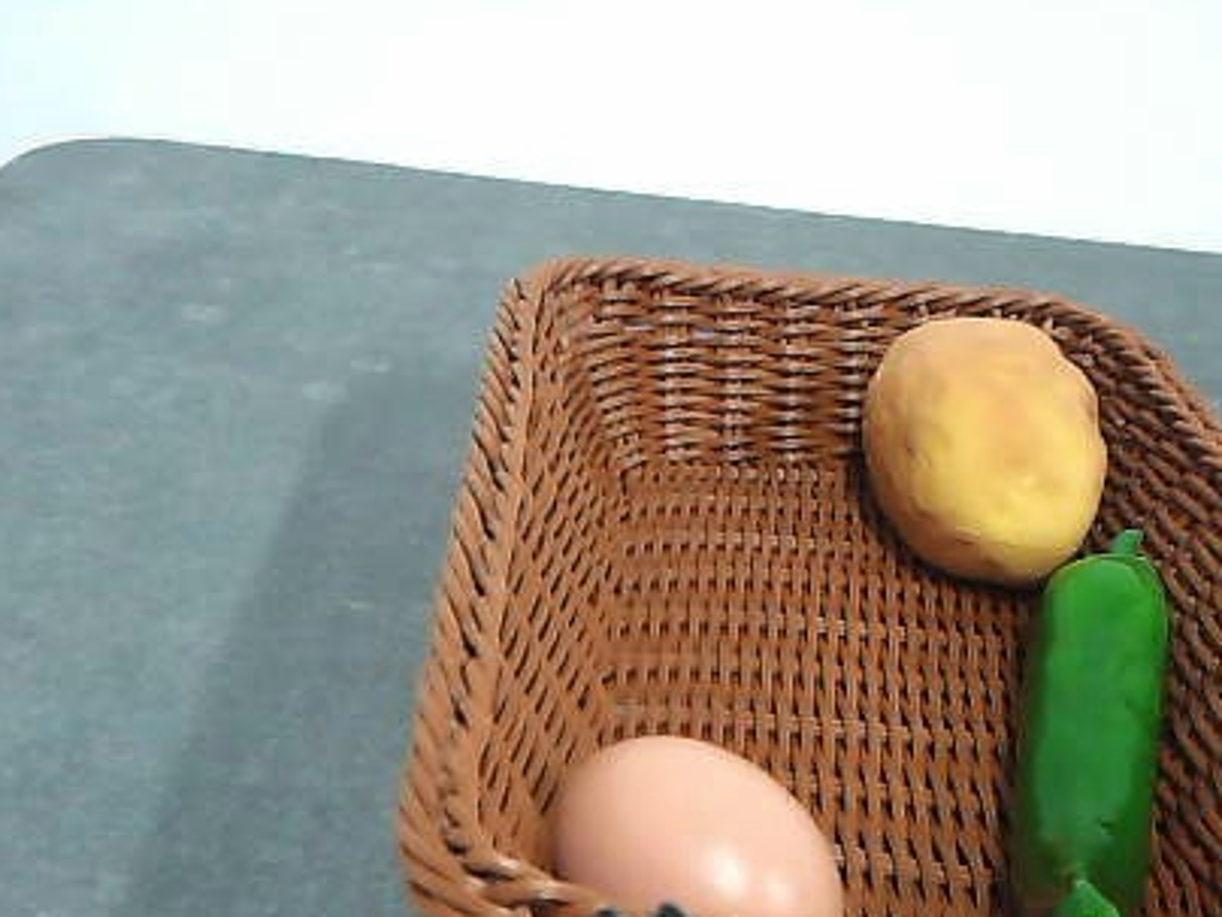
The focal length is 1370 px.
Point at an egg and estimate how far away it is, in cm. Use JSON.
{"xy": [660, 821], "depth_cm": 23.9}
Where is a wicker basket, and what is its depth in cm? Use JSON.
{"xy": [673, 558], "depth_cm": 38.9}
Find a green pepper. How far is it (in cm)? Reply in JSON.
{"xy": [1096, 655], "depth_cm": 31.1}
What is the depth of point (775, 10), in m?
0.654
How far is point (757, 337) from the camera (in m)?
0.430
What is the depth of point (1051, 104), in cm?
67.8
